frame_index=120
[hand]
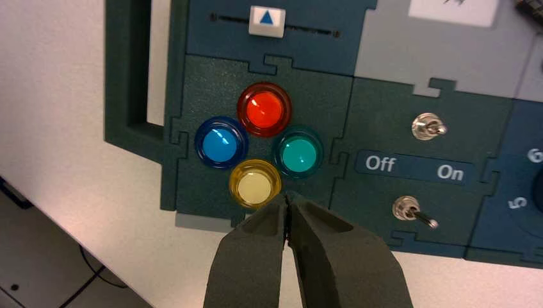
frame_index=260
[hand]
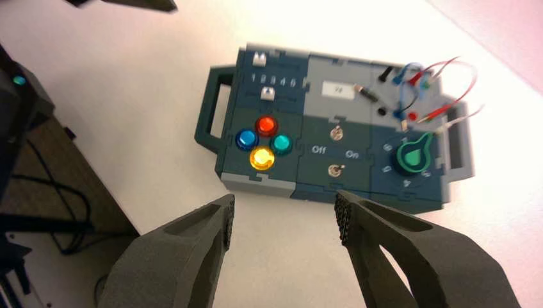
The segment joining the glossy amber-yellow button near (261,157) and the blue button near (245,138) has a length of 1.3 inches.
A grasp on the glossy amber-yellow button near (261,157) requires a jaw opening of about 1.3 inches.
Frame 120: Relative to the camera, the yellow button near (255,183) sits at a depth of 6.5 inches.
